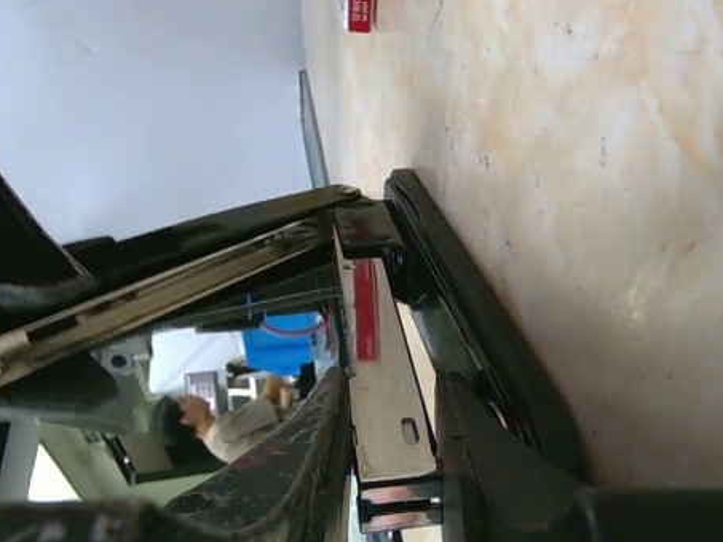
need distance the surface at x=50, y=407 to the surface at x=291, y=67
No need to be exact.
69 centimetres
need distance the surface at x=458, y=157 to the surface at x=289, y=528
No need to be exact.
13 centimetres
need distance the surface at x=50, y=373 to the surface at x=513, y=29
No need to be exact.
15 centimetres
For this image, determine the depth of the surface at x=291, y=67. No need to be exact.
79 centimetres
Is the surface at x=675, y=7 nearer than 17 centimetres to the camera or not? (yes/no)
Yes
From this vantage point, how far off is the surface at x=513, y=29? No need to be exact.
13 centimetres
